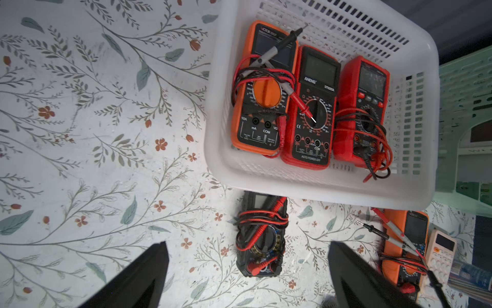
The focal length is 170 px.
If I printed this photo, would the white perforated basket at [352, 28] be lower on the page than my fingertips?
No.

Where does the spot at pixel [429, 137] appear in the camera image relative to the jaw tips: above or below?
Above.

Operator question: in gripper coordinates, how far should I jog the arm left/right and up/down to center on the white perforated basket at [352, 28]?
169 mm to the right, then 131 mm up.

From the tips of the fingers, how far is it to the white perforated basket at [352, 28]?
Approximately 339 mm.

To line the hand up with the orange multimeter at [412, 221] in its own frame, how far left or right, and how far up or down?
332 mm to the right, then 178 mm down.

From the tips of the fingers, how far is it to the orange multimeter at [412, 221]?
Approximately 420 mm.

